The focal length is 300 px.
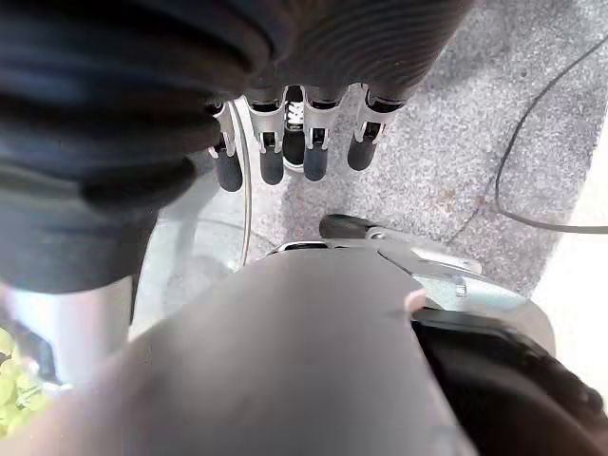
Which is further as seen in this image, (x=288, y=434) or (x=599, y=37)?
(x=599, y=37)

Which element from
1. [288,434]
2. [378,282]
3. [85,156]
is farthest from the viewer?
[378,282]

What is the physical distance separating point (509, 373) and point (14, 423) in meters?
0.37

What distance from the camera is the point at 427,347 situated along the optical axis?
0.293 feet

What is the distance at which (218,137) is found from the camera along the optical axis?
0.07m

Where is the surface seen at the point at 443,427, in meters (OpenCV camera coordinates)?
(0.035, 0.042, 0.069)

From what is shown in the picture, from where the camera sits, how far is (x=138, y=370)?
0.09 metres

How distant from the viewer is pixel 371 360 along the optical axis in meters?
0.09

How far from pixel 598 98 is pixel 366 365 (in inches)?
31.87

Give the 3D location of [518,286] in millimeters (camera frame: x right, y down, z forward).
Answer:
(456, 86, 603)

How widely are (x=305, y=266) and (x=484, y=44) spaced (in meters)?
0.71

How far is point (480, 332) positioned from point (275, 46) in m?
0.09

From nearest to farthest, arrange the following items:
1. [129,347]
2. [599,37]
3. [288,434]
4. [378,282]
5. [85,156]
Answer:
[85,156] < [288,434] < [129,347] < [378,282] < [599,37]

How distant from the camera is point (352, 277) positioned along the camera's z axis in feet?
0.41

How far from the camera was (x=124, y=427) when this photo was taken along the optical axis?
71mm

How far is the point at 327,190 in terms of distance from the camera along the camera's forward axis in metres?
0.65

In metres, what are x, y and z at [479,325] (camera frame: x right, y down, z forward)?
(0.058, 0.025, 0.092)

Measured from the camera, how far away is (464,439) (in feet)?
0.22

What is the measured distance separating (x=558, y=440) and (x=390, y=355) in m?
0.04

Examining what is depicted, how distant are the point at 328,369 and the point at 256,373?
20 millimetres

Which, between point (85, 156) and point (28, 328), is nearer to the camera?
point (85, 156)

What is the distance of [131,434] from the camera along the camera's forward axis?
0.230ft

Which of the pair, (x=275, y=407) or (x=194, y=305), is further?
(x=194, y=305)
